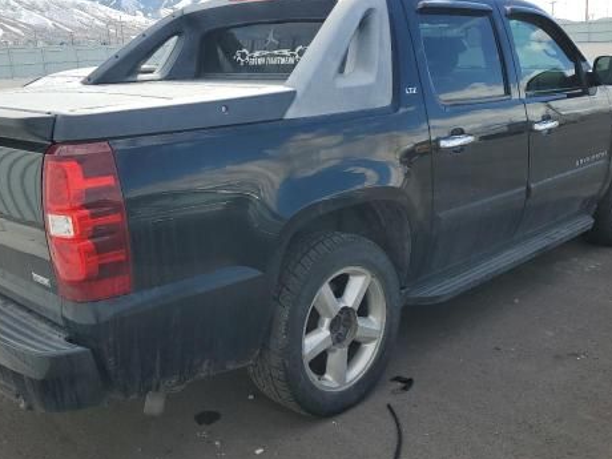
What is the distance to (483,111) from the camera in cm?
360

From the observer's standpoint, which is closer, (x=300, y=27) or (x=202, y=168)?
(x=202, y=168)

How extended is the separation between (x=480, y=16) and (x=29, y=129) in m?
2.65

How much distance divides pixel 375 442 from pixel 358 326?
517mm

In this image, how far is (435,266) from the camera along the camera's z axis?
142 inches

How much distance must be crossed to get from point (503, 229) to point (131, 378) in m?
2.47

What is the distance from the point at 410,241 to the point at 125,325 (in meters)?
1.58

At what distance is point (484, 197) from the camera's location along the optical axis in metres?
3.70

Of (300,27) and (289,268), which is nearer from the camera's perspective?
(289,268)

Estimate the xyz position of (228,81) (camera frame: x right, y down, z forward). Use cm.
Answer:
(-43, -81, 370)

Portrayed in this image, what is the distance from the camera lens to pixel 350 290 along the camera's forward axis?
3094mm

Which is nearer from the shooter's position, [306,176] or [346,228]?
[306,176]

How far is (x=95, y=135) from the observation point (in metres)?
2.13

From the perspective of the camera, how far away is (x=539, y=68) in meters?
4.19

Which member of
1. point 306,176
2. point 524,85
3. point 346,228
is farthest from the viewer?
point 524,85

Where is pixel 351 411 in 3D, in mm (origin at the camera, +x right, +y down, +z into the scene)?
(213, 851, 3165)

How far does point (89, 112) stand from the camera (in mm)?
2163

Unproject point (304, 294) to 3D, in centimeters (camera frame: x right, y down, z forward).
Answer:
(-1, 27, 281)

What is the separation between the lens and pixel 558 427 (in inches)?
118

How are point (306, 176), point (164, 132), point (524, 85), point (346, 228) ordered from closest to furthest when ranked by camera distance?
point (164, 132), point (306, 176), point (346, 228), point (524, 85)

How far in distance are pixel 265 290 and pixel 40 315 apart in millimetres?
835

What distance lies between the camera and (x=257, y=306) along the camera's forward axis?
8.60 feet

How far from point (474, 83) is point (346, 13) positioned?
969 mm
